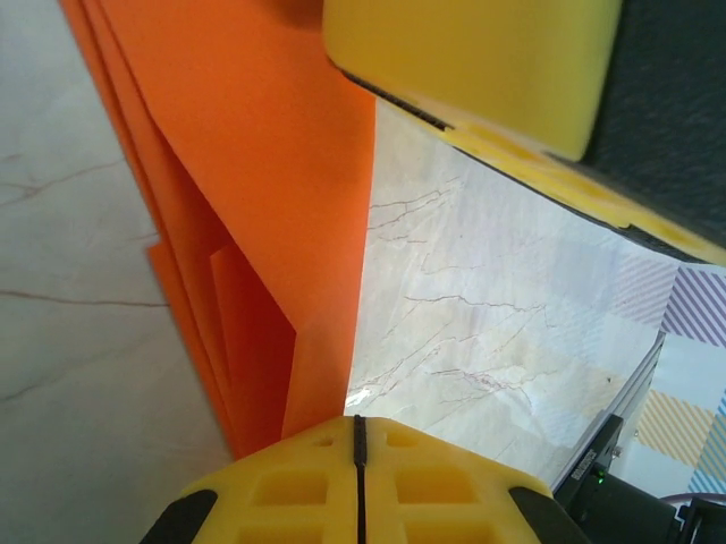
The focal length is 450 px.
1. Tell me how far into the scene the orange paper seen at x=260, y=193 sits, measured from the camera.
Roughly 2.7 in.
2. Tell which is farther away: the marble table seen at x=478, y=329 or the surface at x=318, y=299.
The marble table seen at x=478, y=329.
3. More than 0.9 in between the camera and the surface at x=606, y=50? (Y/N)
Y.
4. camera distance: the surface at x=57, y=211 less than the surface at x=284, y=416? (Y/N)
Y.
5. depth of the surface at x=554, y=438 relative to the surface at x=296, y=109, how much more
Roughly 8.0 in.
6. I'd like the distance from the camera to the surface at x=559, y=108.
Roughly 1.5 in.
